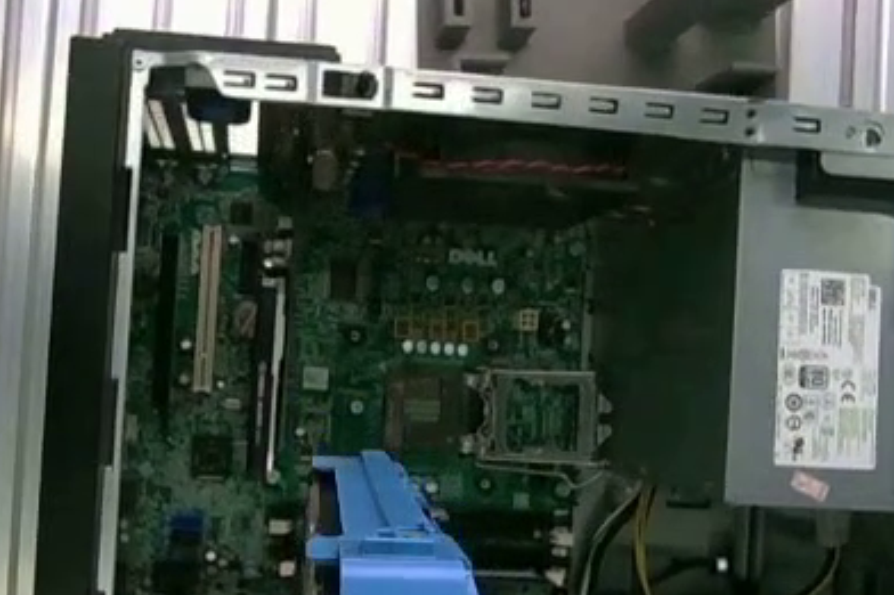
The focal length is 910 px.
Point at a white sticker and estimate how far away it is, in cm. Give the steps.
Position in the image: (829, 331)
Opposite edges: (824, 466), (832, 272)
Size in pixels = √((832 − 824)² + (466 − 272)²) = 194 px
Physical size ≈ 7.7 cm
Distance = focal length × physical size ÷ size in pixels = 910 × 7.7 ÷ 194 = 36.1 cm
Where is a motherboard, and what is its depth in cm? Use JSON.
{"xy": [313, 324], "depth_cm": 48.1}
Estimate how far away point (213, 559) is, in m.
0.46
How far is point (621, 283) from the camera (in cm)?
46.3
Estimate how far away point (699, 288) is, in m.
0.38
